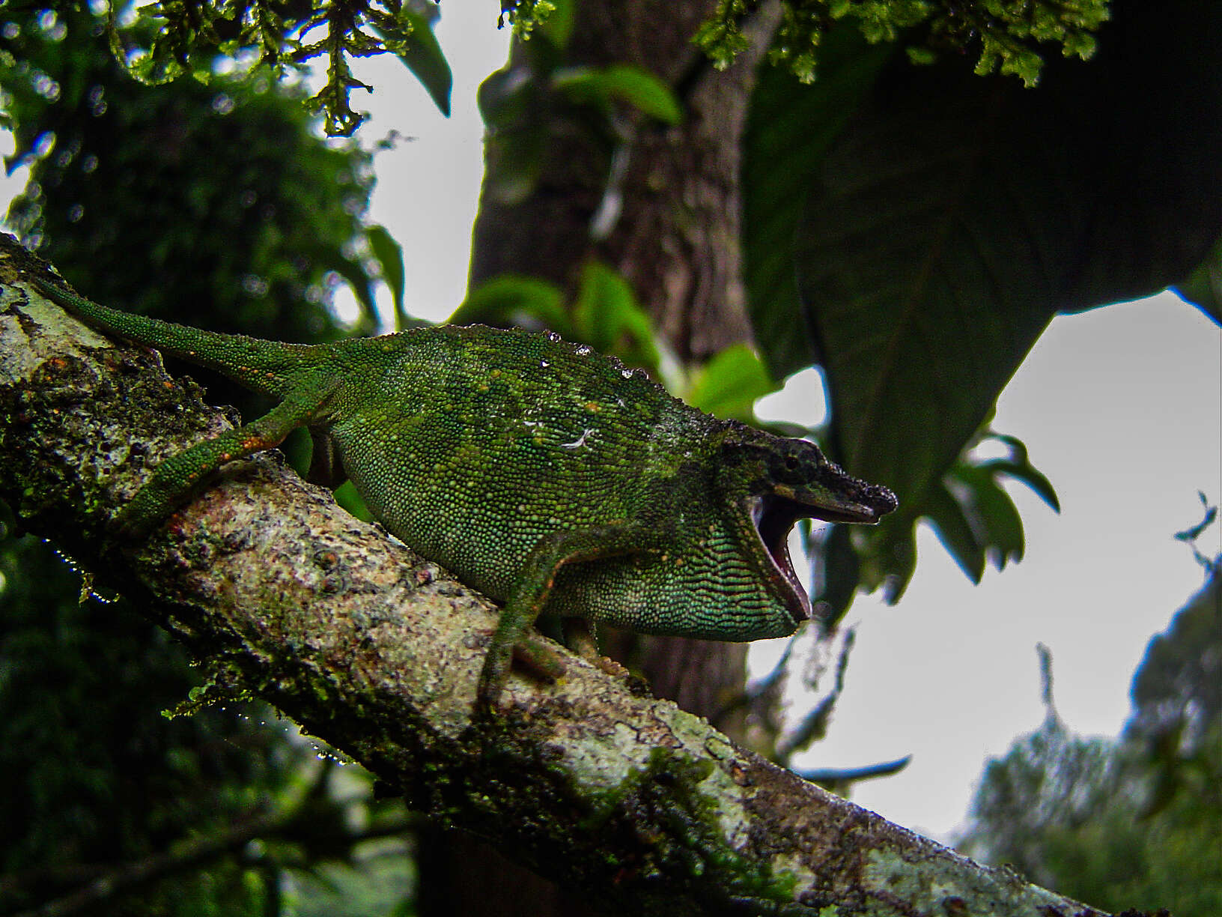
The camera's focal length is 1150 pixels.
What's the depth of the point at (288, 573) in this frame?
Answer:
125 millimeters
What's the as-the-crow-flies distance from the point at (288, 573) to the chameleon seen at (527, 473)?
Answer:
36 millimeters
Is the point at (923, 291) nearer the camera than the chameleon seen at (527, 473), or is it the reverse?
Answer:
the chameleon seen at (527, 473)
